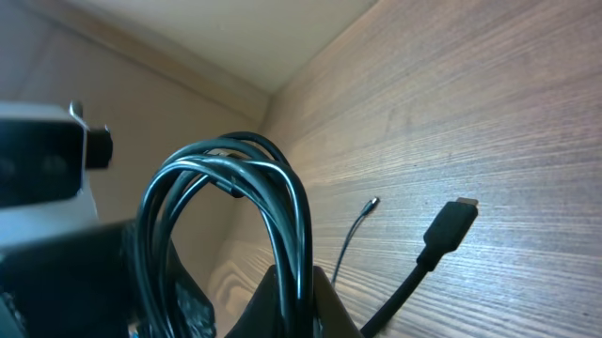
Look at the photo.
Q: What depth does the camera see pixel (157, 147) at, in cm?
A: Roughly 87 cm from the viewpoint.
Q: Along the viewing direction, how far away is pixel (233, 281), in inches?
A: Approximately 27 in.
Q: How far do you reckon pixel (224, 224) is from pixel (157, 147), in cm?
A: Best guess: 29 cm.
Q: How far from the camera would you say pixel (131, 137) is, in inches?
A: Estimated at 33 in.
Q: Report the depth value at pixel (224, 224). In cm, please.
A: Close to 89 cm.
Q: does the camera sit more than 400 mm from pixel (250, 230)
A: yes
